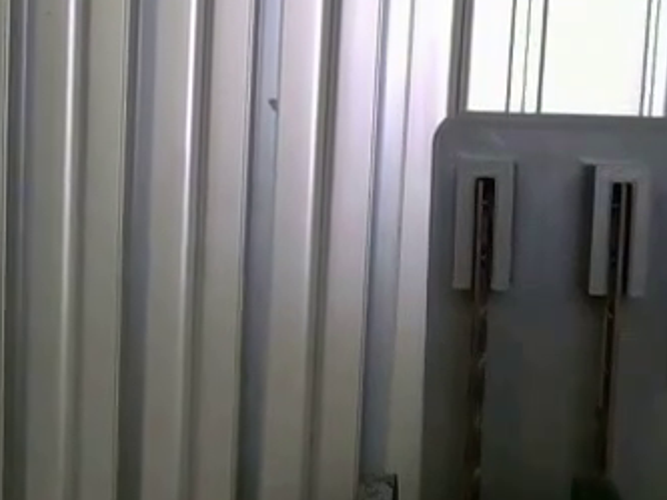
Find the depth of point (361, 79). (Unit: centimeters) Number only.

23.8

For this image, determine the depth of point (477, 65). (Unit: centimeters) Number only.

23.1

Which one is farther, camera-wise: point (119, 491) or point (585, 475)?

point (119, 491)

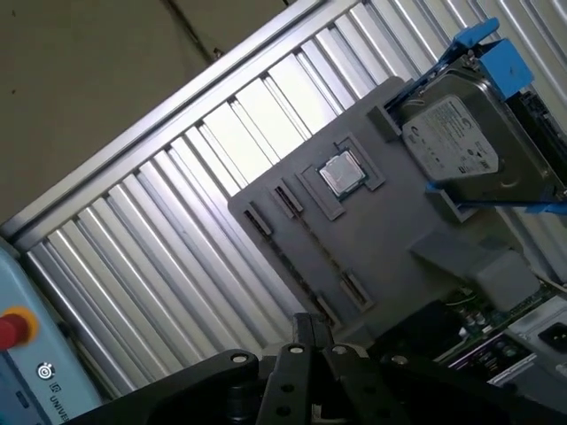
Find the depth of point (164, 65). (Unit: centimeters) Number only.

92.1

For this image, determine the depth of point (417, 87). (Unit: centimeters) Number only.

24.6

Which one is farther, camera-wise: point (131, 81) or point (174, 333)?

point (131, 81)

